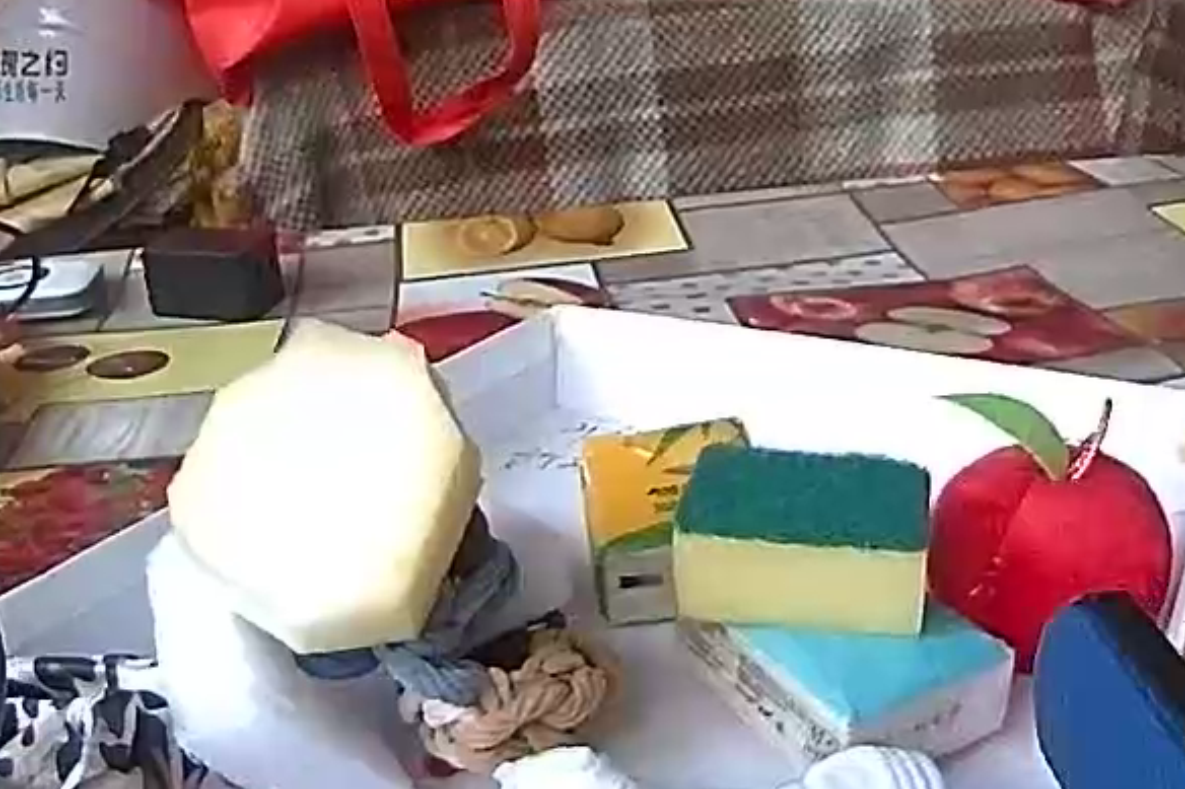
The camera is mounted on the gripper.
- Is the yellow-green sponge wider than 10 cm across? Yes or no?
- No
- Given that the yellow-green sponge won't move, must the red plush apple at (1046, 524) go left or right to reach it?
- Left
- Toward the plaid cover at (788, 74) in the image: is the yellow-green sponge moved up or down?
- Up
- Within the camera frame, is the red plush apple situated up or down from the plaid cover at (788, 74)?
- Down
- which way must the plaid cover at (788, 74) travel sideways to end up centred in the photo?
- Left
- How does the red plush apple compare with the plaid cover at (788, 74) in distance from the camera? Answer farther or closer.
- Closer
